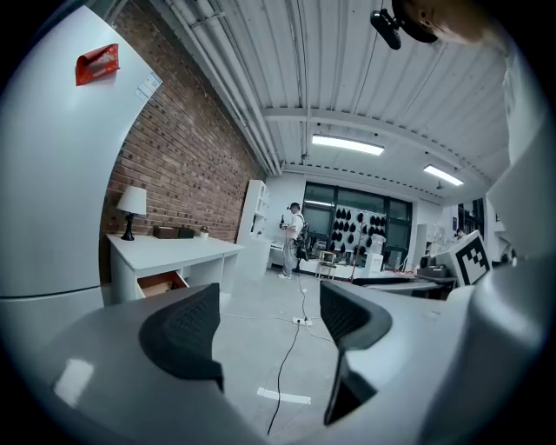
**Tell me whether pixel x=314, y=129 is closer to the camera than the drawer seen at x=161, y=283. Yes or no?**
No

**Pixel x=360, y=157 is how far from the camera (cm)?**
257 cm

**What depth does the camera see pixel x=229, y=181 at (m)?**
2.02 m

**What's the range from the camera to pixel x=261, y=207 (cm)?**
280 cm

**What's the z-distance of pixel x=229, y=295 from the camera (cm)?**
147 cm

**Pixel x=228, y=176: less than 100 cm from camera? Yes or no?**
No

